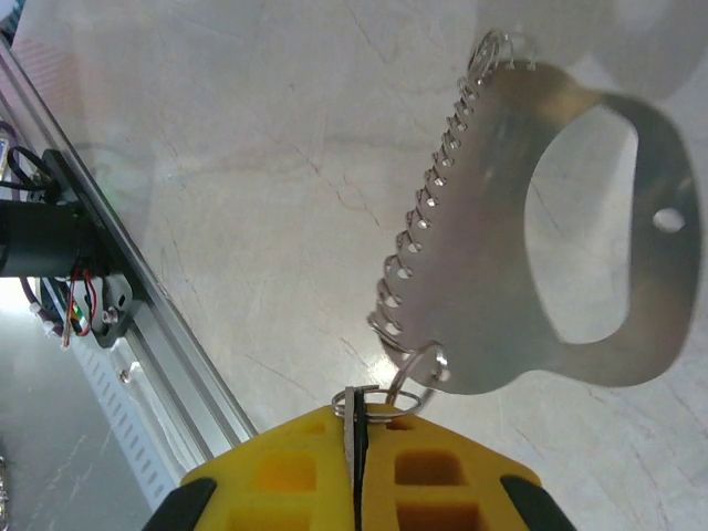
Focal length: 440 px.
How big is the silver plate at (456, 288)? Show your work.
Actual size ≈ 12.8 cm
Opposite edges: (501, 385), (616, 95)
Size in the image = √((616 - 501)² + (385 - 95)²) = 312 px
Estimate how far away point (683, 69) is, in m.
0.158
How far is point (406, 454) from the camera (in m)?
0.071
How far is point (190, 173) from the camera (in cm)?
30.7
